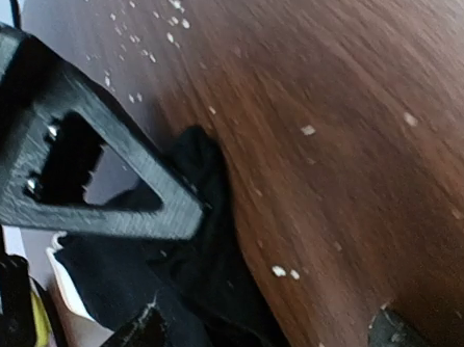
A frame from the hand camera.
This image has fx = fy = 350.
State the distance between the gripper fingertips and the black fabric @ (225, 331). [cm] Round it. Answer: 4 cm
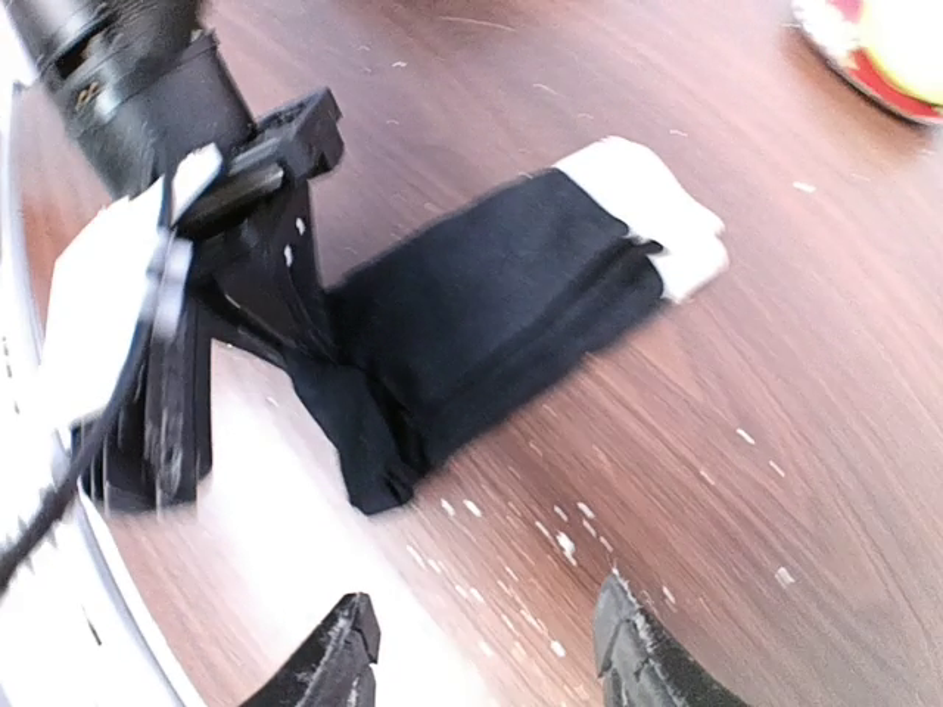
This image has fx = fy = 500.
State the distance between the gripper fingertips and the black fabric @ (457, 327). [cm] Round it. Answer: 13 cm
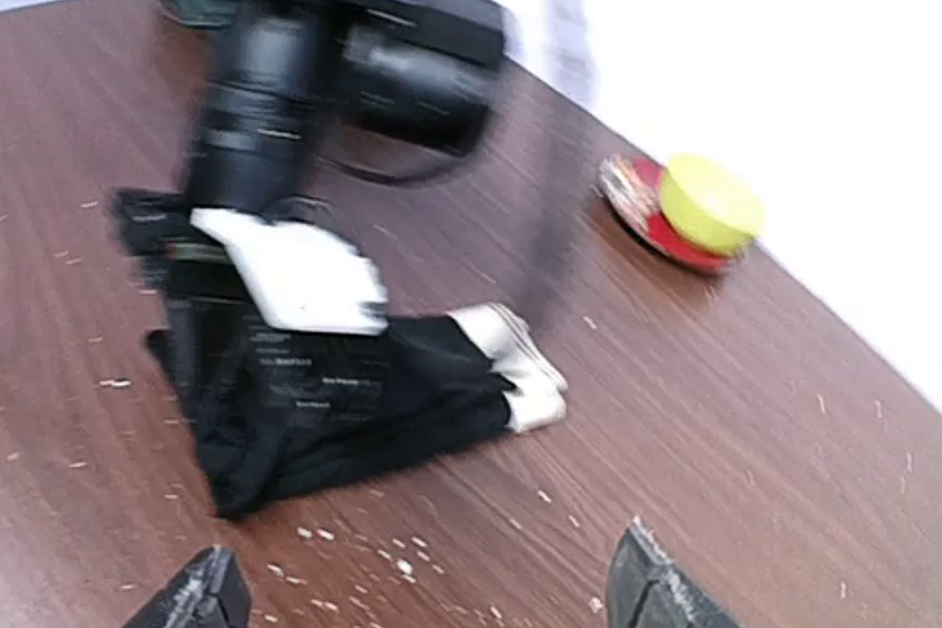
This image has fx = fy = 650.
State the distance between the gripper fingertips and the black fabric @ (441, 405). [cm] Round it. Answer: 25 cm
